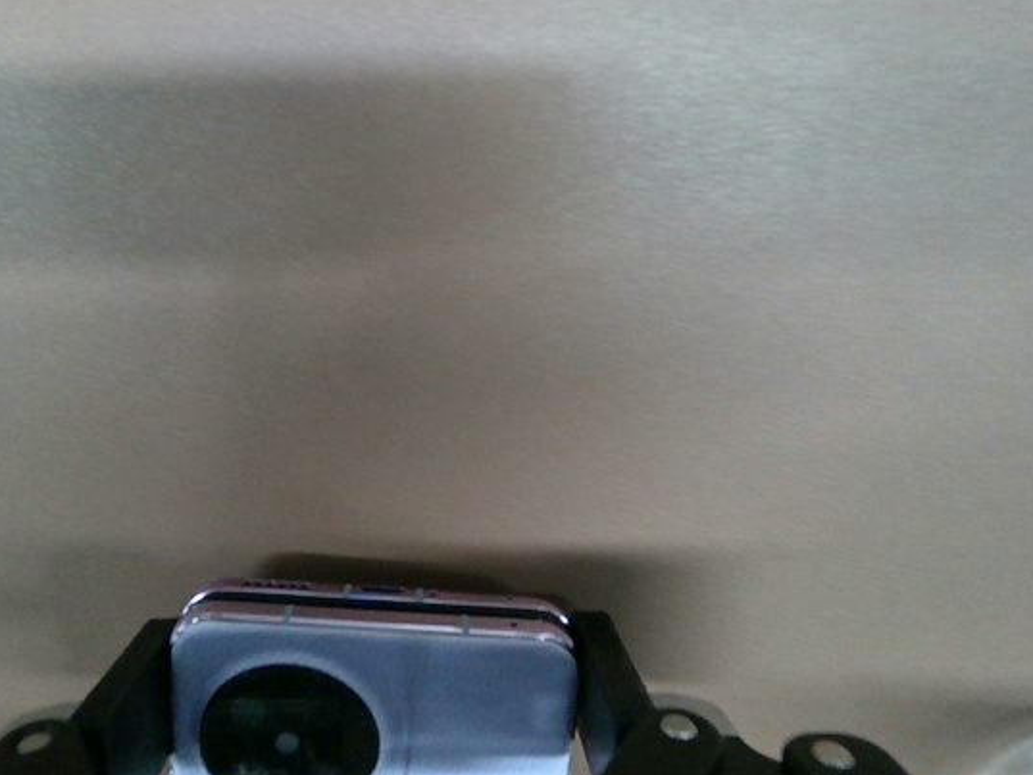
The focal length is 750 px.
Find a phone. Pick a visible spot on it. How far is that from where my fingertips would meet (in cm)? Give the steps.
Where the fingertips would meet: pixel (379, 635), depth ≈ 16.4 cm
Phone: pixel (335, 702), depth ≈ 12.5 cm
Forward = object depth − fingertip depth = 12.5 − 16.4 = -3.9 cm
Right of the fingertips ≈ -0.5 cm
Down from the fingertips ≈ -0.3 cm
Total distance = √(forward² + right² + down²) = √((-3.9)² + (-0.5)² + (-0.3)²) = 3.9 cm
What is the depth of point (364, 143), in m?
0.12
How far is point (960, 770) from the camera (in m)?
0.15
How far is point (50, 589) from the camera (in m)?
0.15
